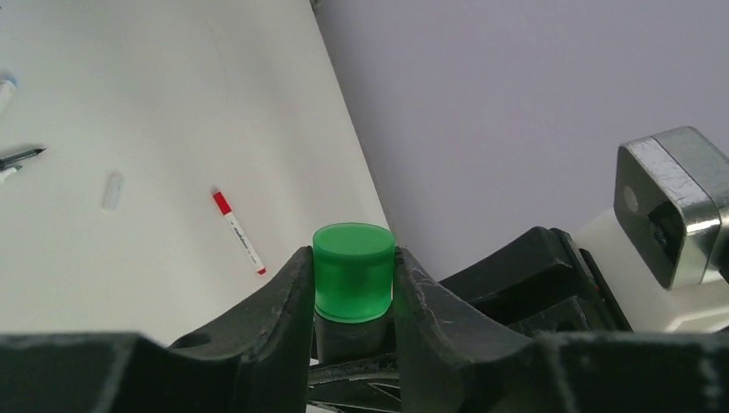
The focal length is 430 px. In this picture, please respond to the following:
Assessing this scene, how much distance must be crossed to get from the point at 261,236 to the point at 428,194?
0.316 metres

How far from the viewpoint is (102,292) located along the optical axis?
450mm

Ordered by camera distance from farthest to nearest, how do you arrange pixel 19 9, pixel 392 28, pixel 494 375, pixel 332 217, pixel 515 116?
pixel 392 28 > pixel 332 217 > pixel 515 116 > pixel 19 9 > pixel 494 375

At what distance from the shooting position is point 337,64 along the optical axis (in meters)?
0.848

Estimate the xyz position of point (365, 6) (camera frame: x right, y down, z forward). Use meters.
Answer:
(0.002, -0.362, 0.775)

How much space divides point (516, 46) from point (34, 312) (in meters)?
0.664

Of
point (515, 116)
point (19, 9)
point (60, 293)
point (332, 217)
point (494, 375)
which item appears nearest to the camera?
point (494, 375)

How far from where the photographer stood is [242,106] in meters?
0.630

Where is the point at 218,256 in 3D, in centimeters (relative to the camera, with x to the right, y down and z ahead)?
(-18.6, 6.4, 54.4)

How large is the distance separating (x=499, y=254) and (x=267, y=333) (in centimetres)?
12.6

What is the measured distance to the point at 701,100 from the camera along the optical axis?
491 millimetres

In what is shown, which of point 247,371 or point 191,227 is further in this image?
point 191,227

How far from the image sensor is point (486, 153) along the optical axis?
67.8 cm

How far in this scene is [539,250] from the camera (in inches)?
6.68

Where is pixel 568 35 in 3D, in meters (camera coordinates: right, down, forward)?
(0.270, -0.227, 0.568)

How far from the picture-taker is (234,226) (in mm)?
564

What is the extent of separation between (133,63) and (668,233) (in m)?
0.593

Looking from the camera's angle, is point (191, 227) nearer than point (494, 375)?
No

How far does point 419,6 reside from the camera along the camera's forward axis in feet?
2.311

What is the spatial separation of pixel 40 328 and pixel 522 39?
67.4cm

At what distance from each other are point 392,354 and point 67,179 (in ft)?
1.468

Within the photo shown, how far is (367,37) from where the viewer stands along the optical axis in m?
0.787
